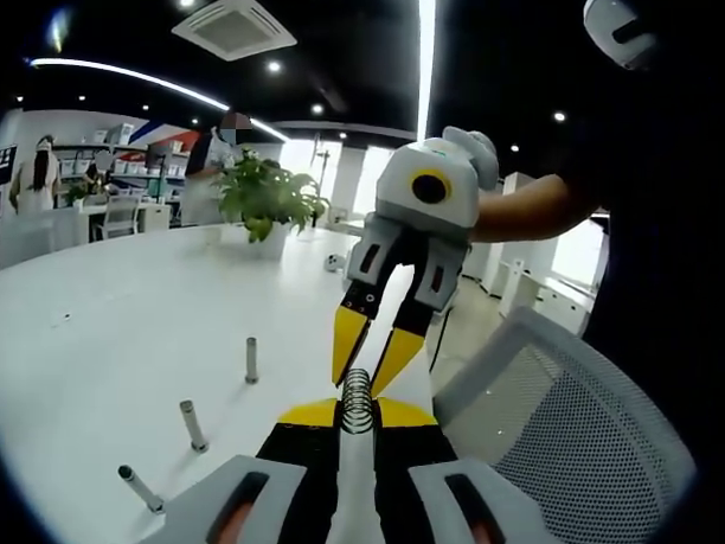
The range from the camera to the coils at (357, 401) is 0.110 m.
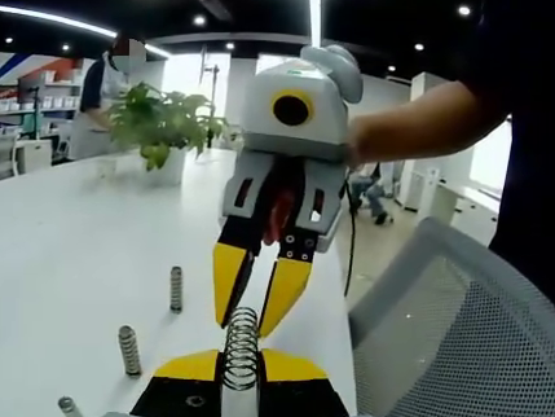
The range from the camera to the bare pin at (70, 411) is 0.095 m.
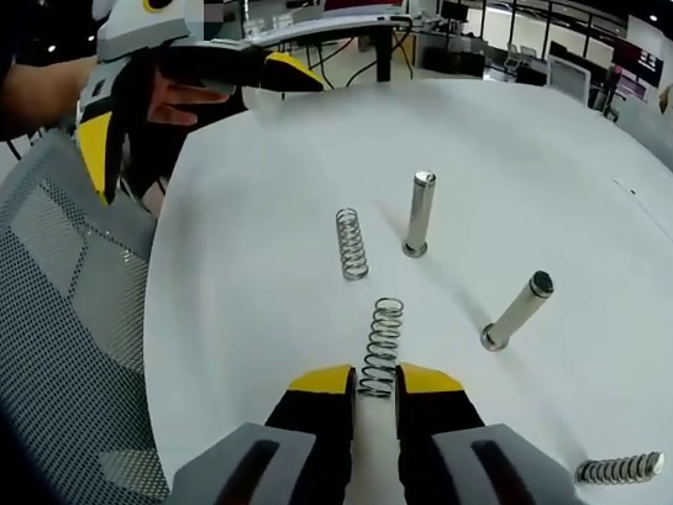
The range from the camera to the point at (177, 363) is 0.131 m.
